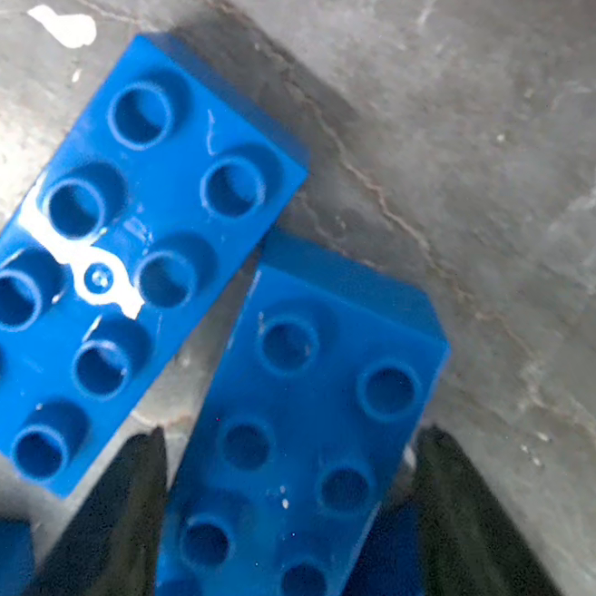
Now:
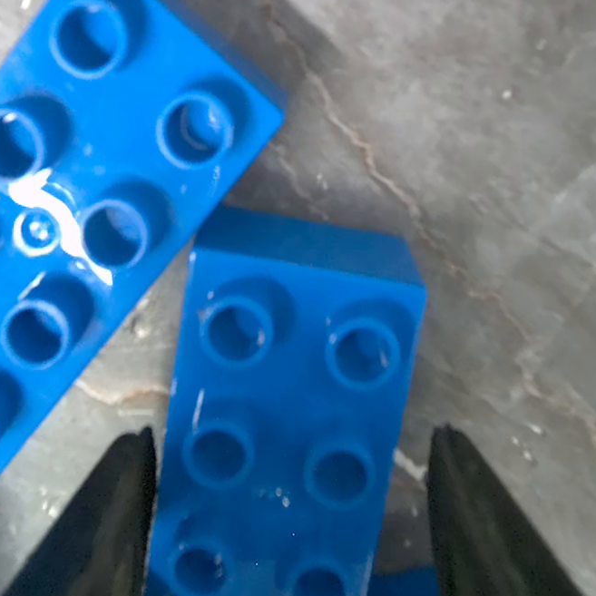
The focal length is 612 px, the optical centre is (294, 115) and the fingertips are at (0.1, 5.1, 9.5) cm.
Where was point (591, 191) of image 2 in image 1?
[580, 220]
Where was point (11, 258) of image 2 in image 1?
[76, 304]
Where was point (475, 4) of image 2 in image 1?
[469, 61]
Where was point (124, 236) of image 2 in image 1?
[174, 282]
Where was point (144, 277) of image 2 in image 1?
[192, 316]
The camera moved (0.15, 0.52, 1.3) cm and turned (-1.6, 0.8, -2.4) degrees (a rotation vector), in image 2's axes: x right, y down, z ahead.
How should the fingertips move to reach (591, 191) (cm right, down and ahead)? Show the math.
Same point in image 1: (580, 220)
Lens distortion: small
With the camera's turn undone = (580, 220) rotated by (1.6, -0.8, 2.4) degrees = (564, 213)
Parallax in x = 564 - 591 = -27 px
Pixels from centre = 564 - 294 = 270 px
Depth = (focal length * move right - pixels from centre * move ahead) / parallax = (612 * 0.15 - 270 * 1.3) / (-27) = (91.8 - 351) / (-27) = -259.2 / (-27) = 9.6 cm
Right of the camera = (x - centre x) * depth / focal length = (591 - 294) * 9.6 / 612 = 4.7 cm
Down from the camera = (y - centre y) * depth / focal length = (191 - 115) * 9.6 / 612 = 1.2 cm
Offset = (right, down, depth) - fingertips = (4.7, 1.2, 9.6) - (0.1, 5.1, 9.5) = (4.6, -3.9, 0.1) cm
Is that point where the fingertips would close? no
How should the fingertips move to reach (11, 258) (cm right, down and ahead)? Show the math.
Same point in image 1: (76, 304)
Lens distortion: small
With the camera's turn undone = (76, 304) rotated by (1.6, -0.8, 2.4) degrees = (61, 277)
Parallax in x = 61 - 11 = 50 px
Pixels from centre = 61 - 294 = -233 px
Depth = (focal length * move right - pixels from centre * move ahead) / parallax = (612 * 0.15 - (-233) * 1.3) / 50 = (91.8 - (-302.9)) / 50 = 394.7 / 50 = 7.9 cm
Right of the camera ~ -3.7 cm
Down from the camera ~ 1.7 cm
Offset = (right, down, depth) - fingertips = (-3.7, 1.7, 7.9) - (0.1, 5.1, 9.5) = (-3.8, -3.4, -1.6) cm
Is that point where the fingertips would close? no
